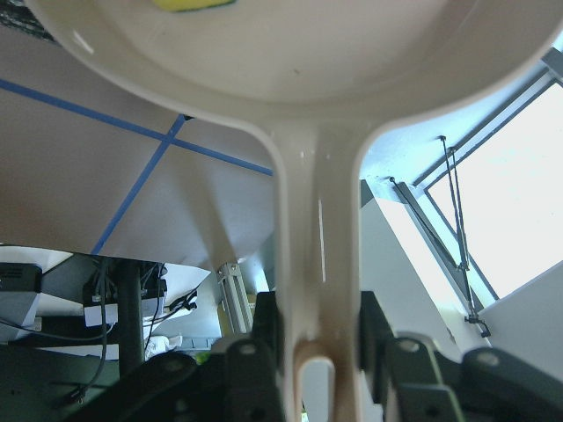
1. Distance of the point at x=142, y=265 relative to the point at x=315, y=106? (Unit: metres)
0.630 m or so.
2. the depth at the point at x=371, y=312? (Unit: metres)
It's roughly 0.135 m from the lens.
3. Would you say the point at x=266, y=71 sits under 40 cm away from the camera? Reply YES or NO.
YES
